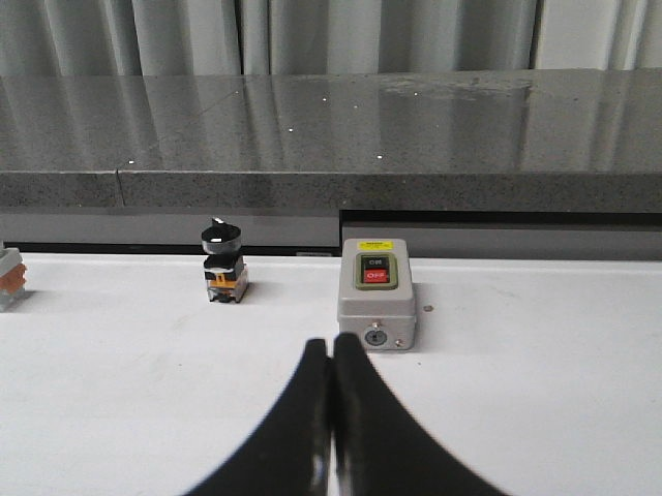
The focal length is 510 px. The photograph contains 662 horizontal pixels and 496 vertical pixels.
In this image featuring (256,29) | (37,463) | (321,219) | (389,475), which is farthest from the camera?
(256,29)

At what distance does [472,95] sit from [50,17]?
2.851 ft

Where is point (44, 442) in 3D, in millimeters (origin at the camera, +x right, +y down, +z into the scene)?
(-179, 131, 326)

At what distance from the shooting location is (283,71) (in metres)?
1.063

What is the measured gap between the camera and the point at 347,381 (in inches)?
3.53

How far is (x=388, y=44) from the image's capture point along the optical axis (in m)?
1.052

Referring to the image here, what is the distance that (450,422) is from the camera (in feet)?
1.090

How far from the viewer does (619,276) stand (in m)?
0.486

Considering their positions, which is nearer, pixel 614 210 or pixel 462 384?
pixel 462 384

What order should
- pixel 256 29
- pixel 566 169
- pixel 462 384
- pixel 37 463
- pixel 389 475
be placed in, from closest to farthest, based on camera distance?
pixel 389 475, pixel 37 463, pixel 462 384, pixel 566 169, pixel 256 29

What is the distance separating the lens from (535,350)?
39.2cm

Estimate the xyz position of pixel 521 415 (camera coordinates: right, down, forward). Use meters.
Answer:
(0.126, 0.117, 0.334)

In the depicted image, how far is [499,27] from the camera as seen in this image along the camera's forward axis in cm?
100.8

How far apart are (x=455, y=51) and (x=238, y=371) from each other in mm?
860

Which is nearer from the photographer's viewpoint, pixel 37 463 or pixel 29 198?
pixel 37 463

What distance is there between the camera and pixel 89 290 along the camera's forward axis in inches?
19.26

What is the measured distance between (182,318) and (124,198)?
0.511 feet

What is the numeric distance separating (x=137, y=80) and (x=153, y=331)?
2.448 ft

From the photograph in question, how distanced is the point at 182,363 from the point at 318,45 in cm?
85.4

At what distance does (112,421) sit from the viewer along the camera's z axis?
34.1 centimetres

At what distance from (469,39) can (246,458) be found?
42.83 inches

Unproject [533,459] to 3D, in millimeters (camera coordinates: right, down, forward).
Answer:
(122, 132, 304)

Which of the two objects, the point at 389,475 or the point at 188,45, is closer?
the point at 389,475
